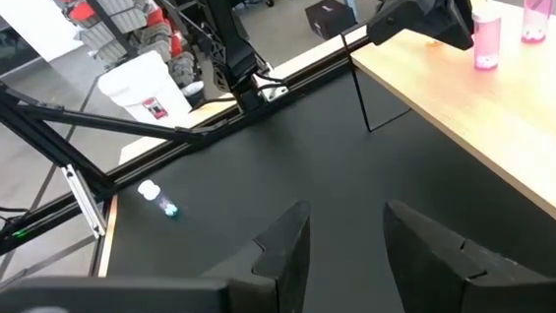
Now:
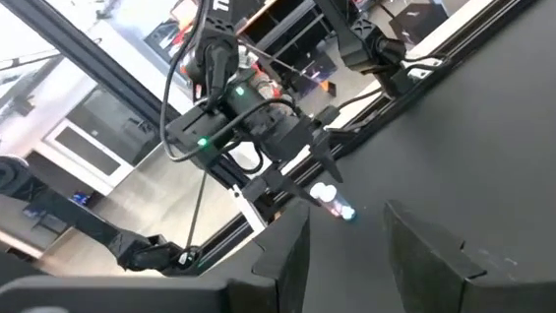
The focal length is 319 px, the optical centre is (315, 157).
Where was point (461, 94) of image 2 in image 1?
[289, 126]
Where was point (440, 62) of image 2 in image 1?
[286, 90]
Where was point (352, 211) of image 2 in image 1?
[175, 209]
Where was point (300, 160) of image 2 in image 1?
[146, 150]
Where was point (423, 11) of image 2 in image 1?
[336, 9]
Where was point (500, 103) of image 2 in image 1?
[308, 143]
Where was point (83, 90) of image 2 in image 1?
out of view
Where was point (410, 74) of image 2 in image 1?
[262, 94]
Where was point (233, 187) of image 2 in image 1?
[67, 166]
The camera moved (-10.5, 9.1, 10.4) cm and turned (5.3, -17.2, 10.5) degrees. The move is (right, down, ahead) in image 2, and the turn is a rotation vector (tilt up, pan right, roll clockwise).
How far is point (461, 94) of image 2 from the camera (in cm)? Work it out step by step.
In image 1: (289, 126)
Lens distortion: small
Without the rotation = (289, 126) rotated by (-5.3, 17.2, -10.5) degrees = (383, 152)
Parallax in x = 383 - 461 = -78 px
Pixels from centre = 383 - 315 = 68 px
Depth = (focal length * move right - pixels from centre * move ahead) / parallax = (319 * (-10.5) - 68 * 10.4) / (-78) = (-3349.5 - 707.2) / (-78) = -4056.7 / (-78) = 52.0 cm
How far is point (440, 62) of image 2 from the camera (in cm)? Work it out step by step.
In image 1: (286, 90)
Lens distortion: small
Without the rotation = (286, 90) rotated by (-5.3, 17.2, -10.5) degrees = (373, 117)
Parallax in x = 373 - 440 = -67 px
Pixels from centre = 373 - 315 = 58 px
Depth = (focal length * move right - pixels from centre * move ahead) / parallax = (319 * (-10.5) - 58 * 10.4) / (-67) = (-3349.5 - 603.2) / (-67) = -3952.7 / (-67) = 59.0 cm
